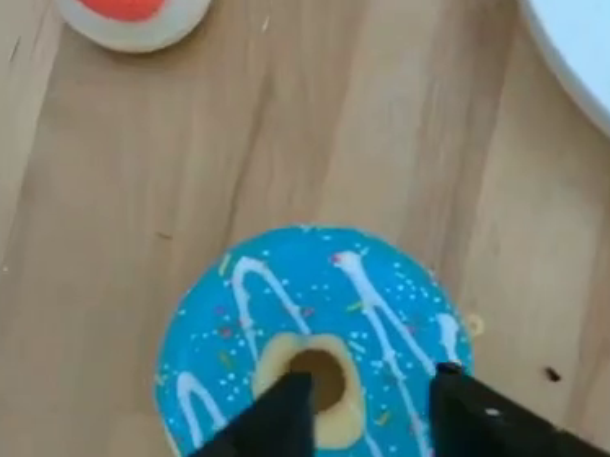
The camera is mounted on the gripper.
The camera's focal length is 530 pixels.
Question: Which way should I jog the tool to line it up with the white mini donut located at 124,36, left or right?
Answer: left

Question: how to center the jaws on the blue donut located at 305,281? left or right, up or down, how much
[centimeters]
Answer: left: 1.4 cm, up: 1.2 cm

Question: Vertically, in the tool's frame, how far is it from the tool tip's line to the white mini donut located at 124,36, in centimeters?
Answer: up: 7.2 cm

Question: find the forward offset of the blue donut located at 305,281 from the fingertips along the gripper's axis
[centimeters]
Answer: approximately 2.8 cm

